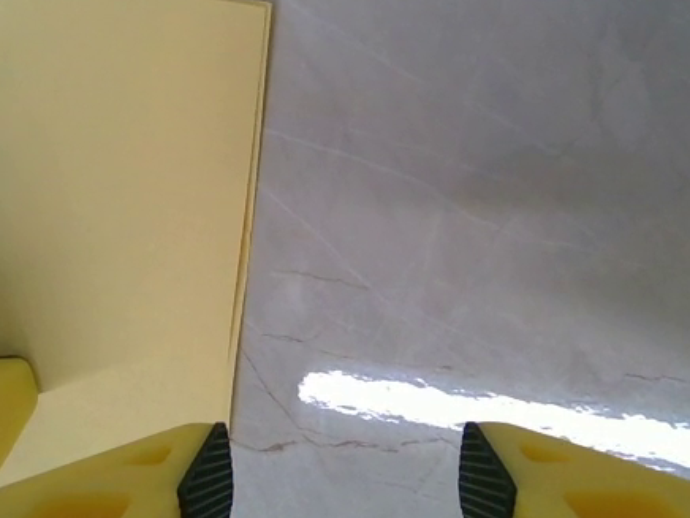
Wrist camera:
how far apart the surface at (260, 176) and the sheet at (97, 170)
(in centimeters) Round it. They're about 4 cm apart.
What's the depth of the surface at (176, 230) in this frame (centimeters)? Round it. Estimated at 15 cm.
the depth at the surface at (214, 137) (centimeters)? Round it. 14 cm.
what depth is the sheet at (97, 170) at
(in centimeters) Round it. About 15 cm.
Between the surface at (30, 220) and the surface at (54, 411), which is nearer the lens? Pretty sure it's the surface at (30, 220).
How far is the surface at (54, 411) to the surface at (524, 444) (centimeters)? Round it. Close to 16 cm.
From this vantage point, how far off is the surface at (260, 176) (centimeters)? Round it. Close to 14 cm.
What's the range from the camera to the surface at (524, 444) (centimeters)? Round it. It's 8 cm away.
